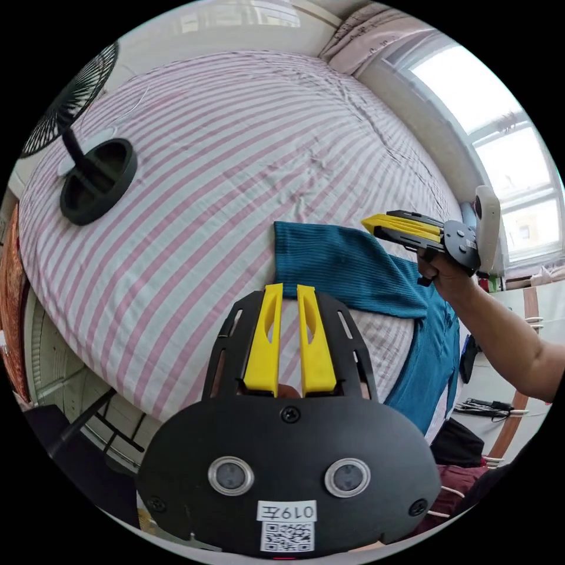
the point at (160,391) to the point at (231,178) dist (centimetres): 32.7
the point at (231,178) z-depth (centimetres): 21.9
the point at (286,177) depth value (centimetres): 25.9
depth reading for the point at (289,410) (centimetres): 4.9
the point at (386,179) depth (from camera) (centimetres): 38.7
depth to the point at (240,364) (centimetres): 6.8
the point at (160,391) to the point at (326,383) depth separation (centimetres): 9.6
